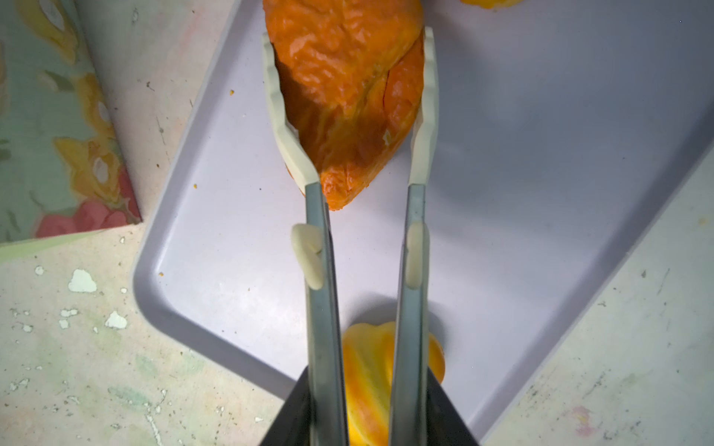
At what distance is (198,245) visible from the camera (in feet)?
0.57

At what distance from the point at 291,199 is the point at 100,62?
0.14 metres

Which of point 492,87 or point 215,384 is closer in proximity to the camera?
point 492,87

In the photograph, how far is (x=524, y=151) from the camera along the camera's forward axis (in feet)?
0.52

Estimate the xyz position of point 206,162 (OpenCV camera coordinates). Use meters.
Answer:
(-0.103, -0.043, 0.164)

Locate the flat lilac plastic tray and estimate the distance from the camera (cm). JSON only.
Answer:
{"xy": [541, 193], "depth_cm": 16.2}

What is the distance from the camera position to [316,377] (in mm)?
65

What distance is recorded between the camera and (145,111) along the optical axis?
16.2 cm

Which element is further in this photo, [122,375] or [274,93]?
[122,375]

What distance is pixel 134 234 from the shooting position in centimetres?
17.7

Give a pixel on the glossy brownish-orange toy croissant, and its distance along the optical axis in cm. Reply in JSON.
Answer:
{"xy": [339, 115], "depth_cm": 10.5}

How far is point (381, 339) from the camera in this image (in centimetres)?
15.8

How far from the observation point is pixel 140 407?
0.20 metres

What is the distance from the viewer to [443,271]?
0.566 feet

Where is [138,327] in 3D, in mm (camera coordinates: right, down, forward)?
(-171, 66, 190)

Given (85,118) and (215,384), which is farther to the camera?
(215,384)

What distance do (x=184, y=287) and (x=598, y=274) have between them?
28.8cm

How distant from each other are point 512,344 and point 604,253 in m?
0.08

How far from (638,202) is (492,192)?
94mm
